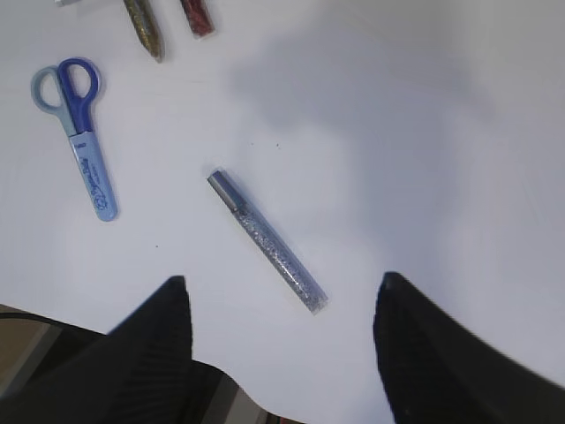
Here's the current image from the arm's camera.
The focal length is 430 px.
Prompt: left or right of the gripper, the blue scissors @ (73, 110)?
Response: left

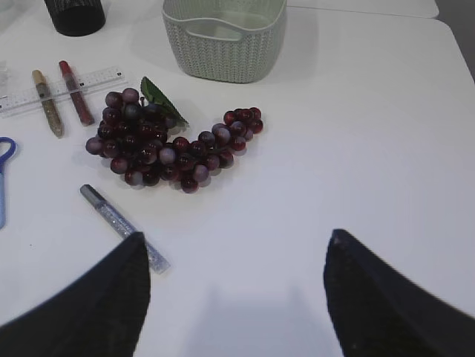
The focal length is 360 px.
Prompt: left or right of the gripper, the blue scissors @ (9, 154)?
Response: left

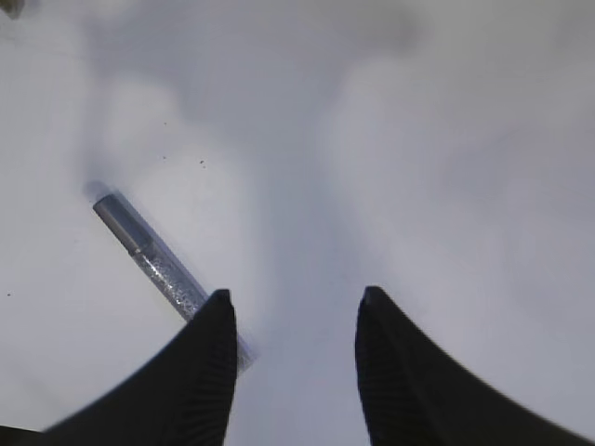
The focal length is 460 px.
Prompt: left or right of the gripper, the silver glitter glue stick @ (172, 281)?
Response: left

